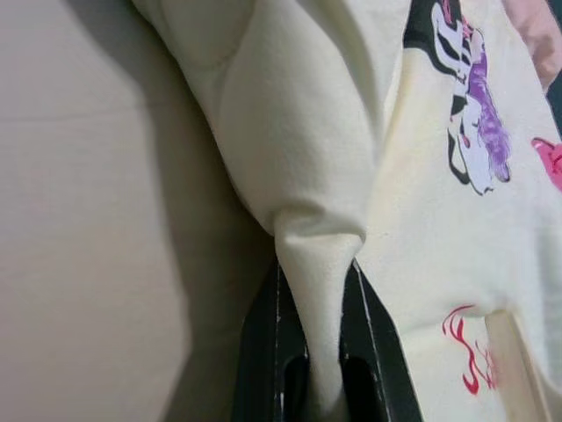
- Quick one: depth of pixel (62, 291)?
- About 7.3 cm.
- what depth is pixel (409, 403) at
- About 6.2 cm.
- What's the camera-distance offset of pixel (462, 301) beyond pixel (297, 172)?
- About 6.5 cm.
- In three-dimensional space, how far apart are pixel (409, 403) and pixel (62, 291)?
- About 7.1 cm.
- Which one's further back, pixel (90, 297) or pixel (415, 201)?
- Pixel (415, 201).
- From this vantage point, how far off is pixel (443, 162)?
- About 14.3 cm.
